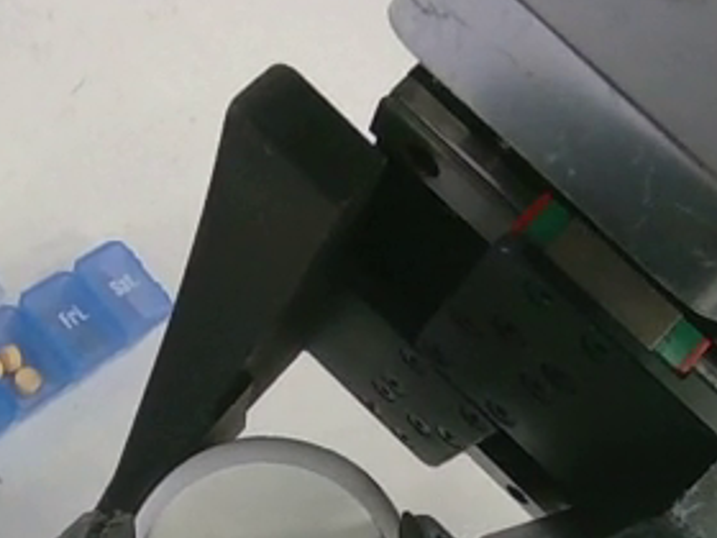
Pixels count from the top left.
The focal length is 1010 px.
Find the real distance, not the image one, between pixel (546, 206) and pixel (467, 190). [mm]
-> 12 millimeters
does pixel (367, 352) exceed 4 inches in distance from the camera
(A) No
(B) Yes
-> B
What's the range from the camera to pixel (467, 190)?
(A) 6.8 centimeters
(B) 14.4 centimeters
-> B
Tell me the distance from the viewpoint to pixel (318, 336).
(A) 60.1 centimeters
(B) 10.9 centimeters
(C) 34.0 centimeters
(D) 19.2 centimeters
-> D
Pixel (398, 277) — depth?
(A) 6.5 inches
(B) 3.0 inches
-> A
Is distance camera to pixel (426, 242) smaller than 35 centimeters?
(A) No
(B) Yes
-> B
